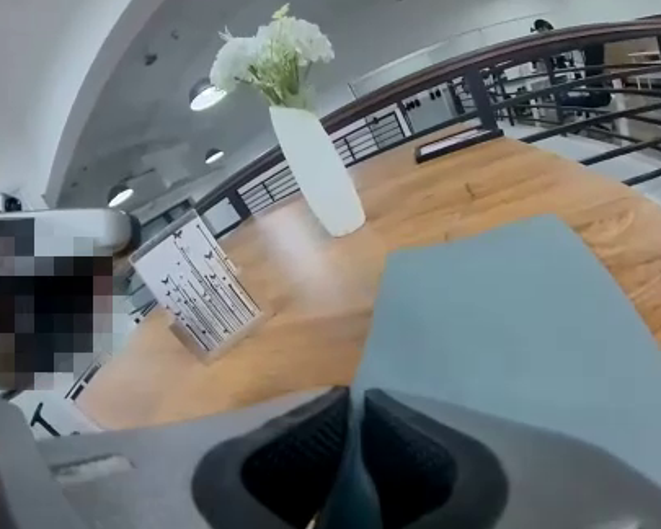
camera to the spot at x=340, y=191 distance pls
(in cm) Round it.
Close to 34 cm.

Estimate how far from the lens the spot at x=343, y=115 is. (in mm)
About 950 mm.

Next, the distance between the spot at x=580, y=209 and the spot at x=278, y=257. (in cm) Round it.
About 43 cm apart.

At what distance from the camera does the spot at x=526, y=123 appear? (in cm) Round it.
I'd say 265 cm.

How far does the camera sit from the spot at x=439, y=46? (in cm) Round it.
434 cm.

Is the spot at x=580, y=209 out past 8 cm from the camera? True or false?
true

